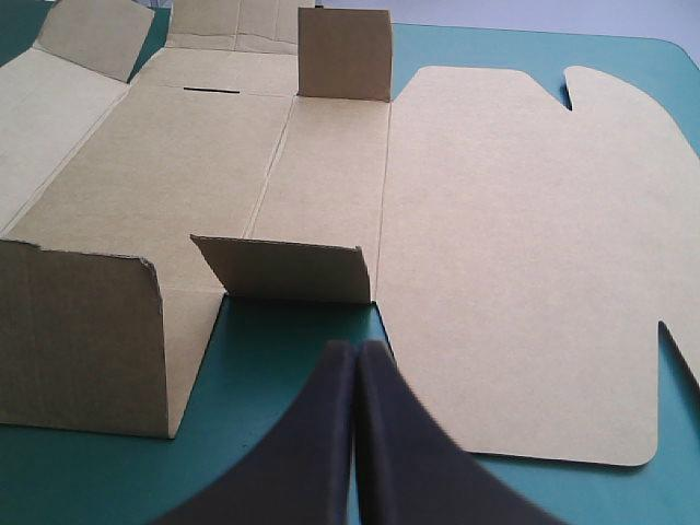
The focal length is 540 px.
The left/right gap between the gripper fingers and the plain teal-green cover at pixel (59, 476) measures 14 cm left.
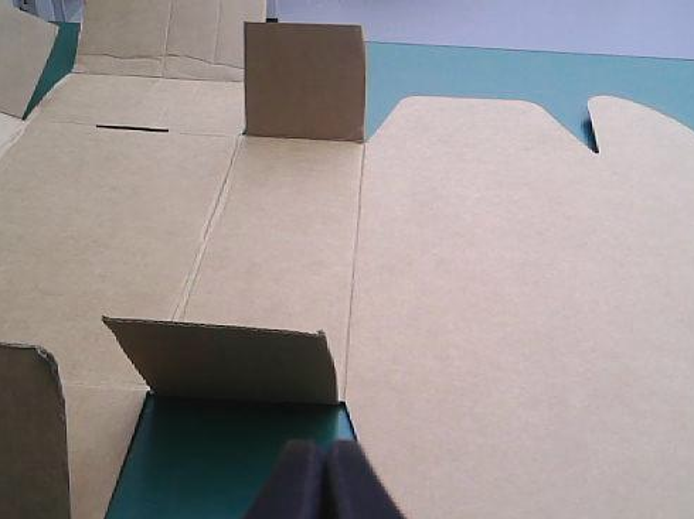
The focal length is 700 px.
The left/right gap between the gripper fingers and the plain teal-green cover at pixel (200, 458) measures 5 cm left.
